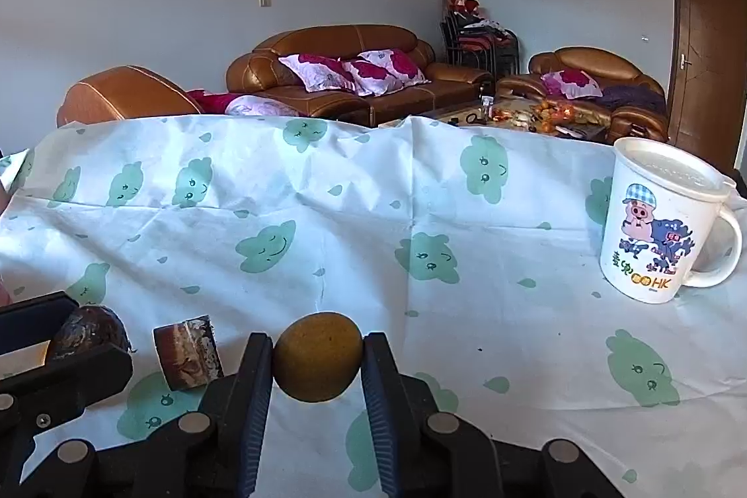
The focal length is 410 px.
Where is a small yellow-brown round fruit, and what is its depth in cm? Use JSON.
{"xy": [317, 366], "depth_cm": 11.1}
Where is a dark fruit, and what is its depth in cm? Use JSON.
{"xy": [89, 331], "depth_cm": 12.5}
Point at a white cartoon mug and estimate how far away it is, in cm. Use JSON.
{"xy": [660, 225], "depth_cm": 18.8}
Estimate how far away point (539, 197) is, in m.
0.311
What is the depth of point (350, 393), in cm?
18.7
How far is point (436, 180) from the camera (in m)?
0.339
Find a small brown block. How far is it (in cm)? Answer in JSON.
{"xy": [190, 361], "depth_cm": 18.1}
